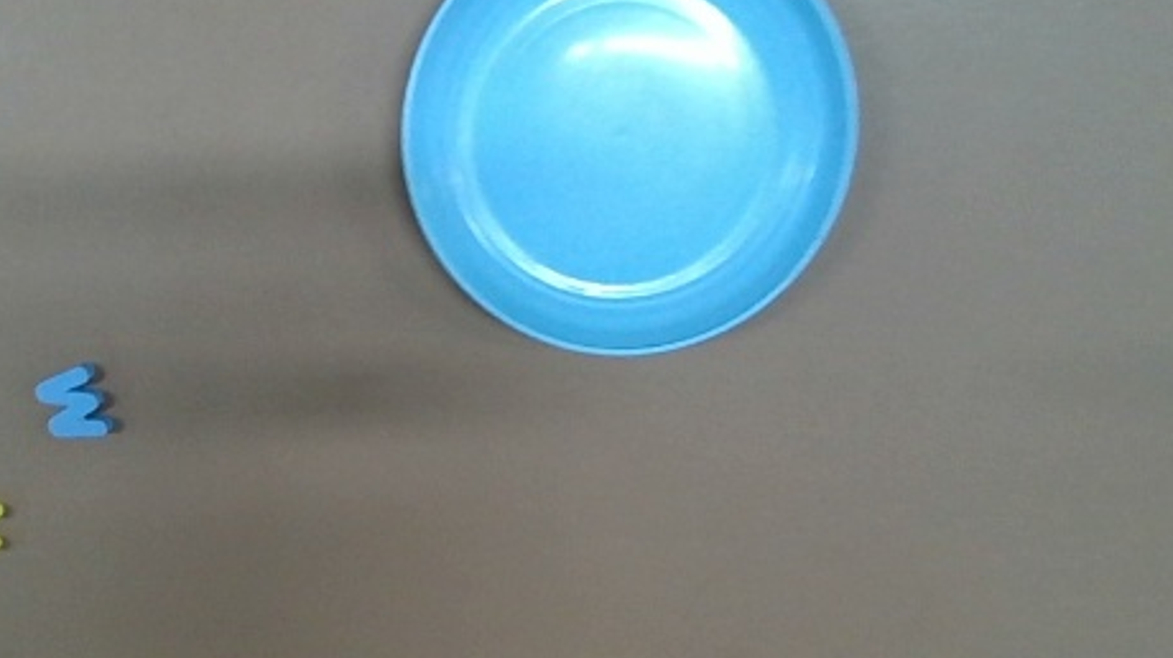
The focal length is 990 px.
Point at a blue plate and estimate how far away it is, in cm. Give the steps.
Position in the image: (631, 128)
Endpoints: (401, 128), (858, 128)
Size in pixels = 858 − 401 = 457 px
Physical size ≈ 19.9 cm
Depth = focal length × physical size / size in pixels = 990 × 19.9 / 457 = 43.1 cm
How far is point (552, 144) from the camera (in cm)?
45.5
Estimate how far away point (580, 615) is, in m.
0.526
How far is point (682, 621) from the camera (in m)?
0.522
